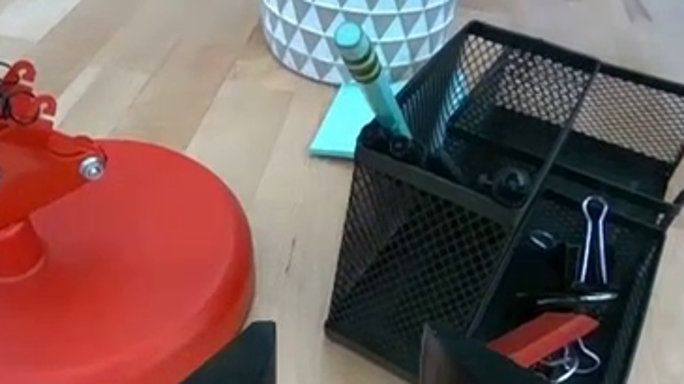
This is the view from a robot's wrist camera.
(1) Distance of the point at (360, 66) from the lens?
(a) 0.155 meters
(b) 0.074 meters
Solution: a
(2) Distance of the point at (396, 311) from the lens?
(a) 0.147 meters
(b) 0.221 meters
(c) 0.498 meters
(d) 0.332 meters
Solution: b
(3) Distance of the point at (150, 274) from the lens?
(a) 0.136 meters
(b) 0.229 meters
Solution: b
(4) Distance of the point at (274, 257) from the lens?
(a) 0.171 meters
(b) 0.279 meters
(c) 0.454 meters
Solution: b
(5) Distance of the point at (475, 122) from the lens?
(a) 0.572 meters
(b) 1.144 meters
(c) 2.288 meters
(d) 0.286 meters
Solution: d
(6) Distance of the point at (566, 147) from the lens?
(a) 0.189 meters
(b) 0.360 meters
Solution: b
